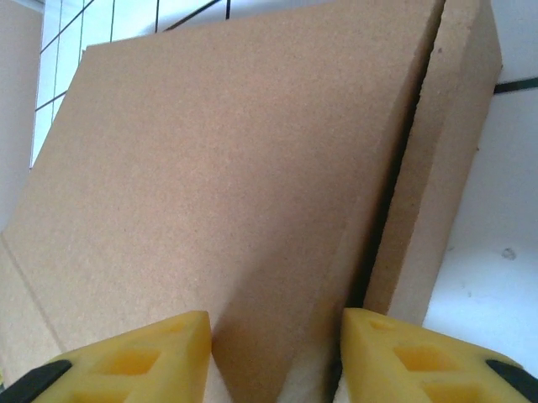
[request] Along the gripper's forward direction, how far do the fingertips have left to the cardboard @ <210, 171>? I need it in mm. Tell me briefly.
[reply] It's 47 millimeters.
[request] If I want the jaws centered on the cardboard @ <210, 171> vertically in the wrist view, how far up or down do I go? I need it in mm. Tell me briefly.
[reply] Just 29 millimeters up.
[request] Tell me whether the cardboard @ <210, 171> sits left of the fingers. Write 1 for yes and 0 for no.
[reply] 1
